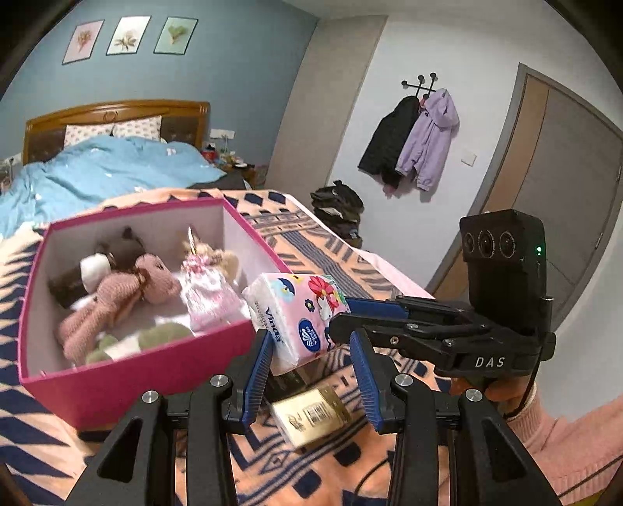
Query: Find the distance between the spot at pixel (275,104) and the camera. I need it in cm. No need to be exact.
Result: 197 centimeters from the camera.
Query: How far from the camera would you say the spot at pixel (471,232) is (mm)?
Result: 163 millimeters from the camera.
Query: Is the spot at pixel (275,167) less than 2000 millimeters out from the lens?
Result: no
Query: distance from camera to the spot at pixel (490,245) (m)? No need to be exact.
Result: Approximately 0.14 meters.
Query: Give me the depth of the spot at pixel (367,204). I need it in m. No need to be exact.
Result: It's about 1.73 meters away.
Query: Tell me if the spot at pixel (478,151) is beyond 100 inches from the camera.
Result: no
